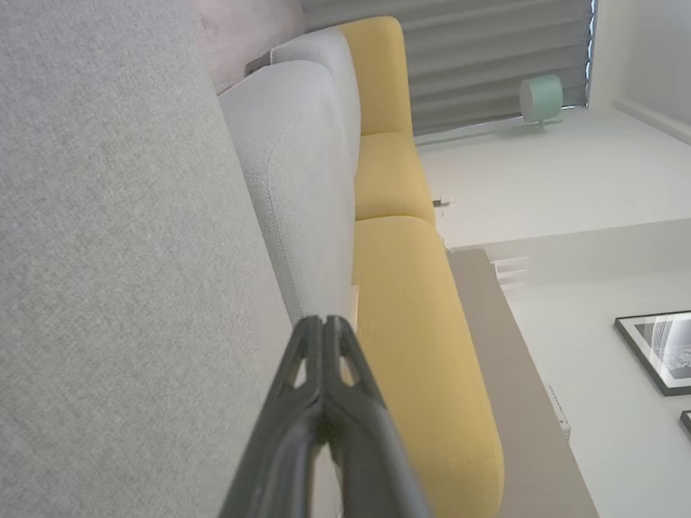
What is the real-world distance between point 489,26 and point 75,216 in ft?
12.616

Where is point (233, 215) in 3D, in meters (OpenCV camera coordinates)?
(-0.091, -0.035, 0.355)

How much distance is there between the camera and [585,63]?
3535mm

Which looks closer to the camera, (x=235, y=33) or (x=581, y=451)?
(x=581, y=451)

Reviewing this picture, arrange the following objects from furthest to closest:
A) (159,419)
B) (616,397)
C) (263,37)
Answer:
1. (263,37)
2. (616,397)
3. (159,419)

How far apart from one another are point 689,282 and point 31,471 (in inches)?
99.55

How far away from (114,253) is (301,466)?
16.5 centimetres

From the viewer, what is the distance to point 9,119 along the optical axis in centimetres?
15.0

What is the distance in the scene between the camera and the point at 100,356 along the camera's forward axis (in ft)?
0.577

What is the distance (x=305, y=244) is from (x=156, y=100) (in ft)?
1.609

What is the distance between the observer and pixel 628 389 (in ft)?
5.186

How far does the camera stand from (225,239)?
32.5 centimetres

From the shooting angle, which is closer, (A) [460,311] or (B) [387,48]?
(A) [460,311]

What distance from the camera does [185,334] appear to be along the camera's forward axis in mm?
242

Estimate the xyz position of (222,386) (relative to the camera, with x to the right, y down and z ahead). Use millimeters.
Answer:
(-80, 82, 278)

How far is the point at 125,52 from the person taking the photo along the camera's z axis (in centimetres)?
23.3

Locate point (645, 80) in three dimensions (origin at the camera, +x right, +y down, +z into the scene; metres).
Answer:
(2.140, -1.278, 3.306)

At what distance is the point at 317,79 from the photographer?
1.313m

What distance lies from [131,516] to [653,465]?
5.286ft

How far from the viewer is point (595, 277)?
2159mm

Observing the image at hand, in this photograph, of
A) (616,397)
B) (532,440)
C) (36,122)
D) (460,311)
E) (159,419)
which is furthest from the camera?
(616,397)

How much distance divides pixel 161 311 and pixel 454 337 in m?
1.019

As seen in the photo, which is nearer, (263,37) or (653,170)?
(263,37)
